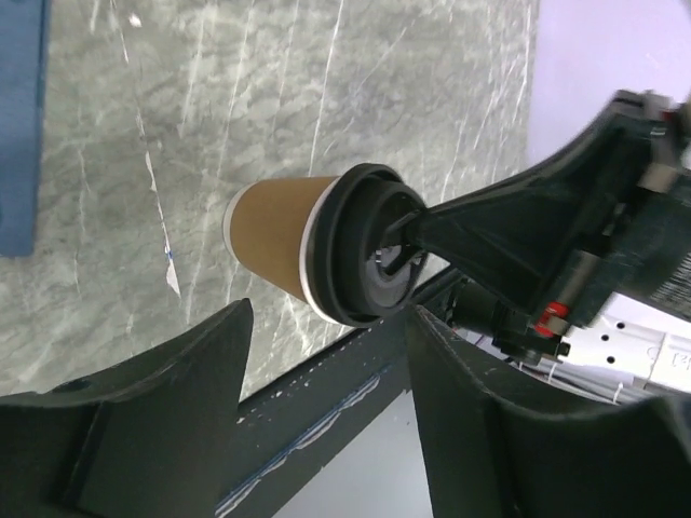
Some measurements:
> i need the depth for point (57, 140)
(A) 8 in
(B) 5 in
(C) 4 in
A
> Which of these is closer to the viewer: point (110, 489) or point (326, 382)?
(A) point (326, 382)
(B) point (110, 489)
B
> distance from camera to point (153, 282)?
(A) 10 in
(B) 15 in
A
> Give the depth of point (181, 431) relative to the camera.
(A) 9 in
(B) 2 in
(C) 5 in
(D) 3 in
D
